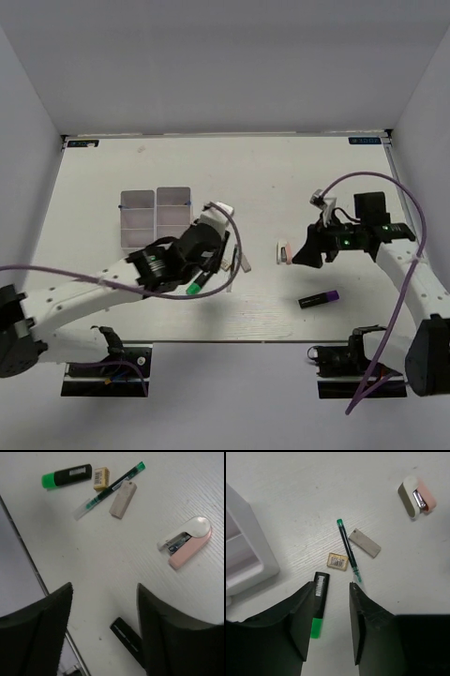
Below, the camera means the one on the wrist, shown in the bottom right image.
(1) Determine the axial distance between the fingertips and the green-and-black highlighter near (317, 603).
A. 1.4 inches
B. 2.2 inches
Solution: B. 2.2 inches
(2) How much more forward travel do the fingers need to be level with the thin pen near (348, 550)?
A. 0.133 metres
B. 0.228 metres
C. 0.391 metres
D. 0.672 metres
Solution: A. 0.133 metres
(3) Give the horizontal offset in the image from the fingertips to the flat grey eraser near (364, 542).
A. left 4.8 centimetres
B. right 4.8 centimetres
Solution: B. right 4.8 centimetres
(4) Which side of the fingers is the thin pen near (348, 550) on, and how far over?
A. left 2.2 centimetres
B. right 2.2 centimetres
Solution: B. right 2.2 centimetres
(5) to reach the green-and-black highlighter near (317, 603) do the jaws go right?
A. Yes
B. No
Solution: B. No
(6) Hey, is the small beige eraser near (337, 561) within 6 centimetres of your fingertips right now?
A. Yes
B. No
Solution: B. No
